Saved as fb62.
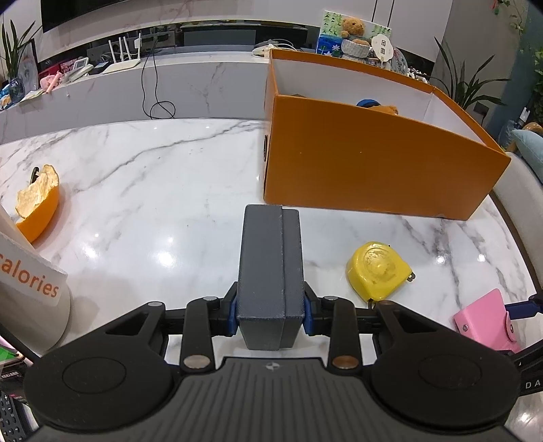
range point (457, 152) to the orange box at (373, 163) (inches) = 3.9
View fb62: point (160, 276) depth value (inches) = 7.8
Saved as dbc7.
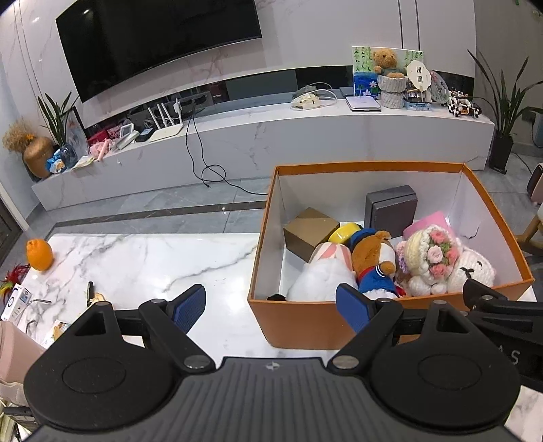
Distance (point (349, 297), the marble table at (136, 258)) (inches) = 17.3
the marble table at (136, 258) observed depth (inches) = 17.2
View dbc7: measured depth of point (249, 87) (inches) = 49.4
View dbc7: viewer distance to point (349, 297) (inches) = 4.5
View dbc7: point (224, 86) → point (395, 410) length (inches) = 59.0
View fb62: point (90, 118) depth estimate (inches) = 41.4
